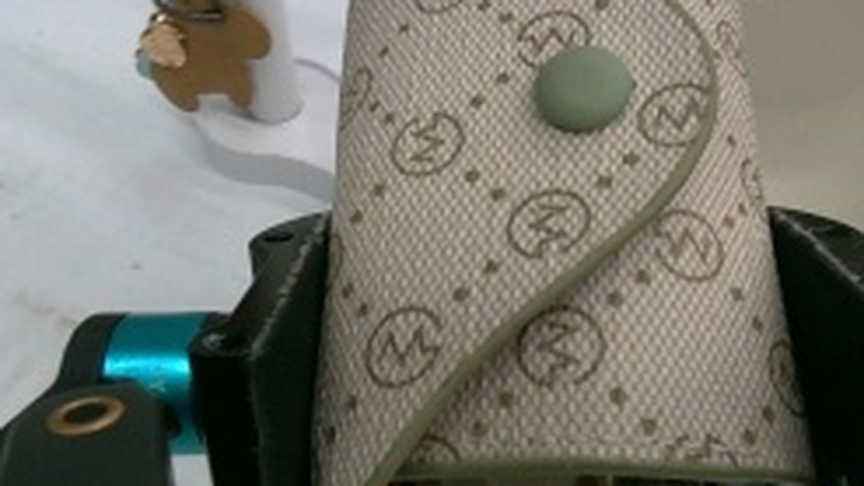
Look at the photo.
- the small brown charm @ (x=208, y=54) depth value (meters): 0.254
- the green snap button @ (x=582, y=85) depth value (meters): 0.091
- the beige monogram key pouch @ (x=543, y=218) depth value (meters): 0.089
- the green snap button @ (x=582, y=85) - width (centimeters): 1.2
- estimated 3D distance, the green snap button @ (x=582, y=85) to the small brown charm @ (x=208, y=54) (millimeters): 202
